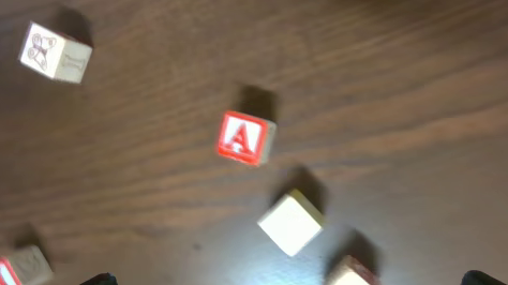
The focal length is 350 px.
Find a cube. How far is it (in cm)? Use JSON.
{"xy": [55, 55], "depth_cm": 24.5}
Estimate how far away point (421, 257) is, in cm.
24.9
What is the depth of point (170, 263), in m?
0.28
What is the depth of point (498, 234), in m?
0.24
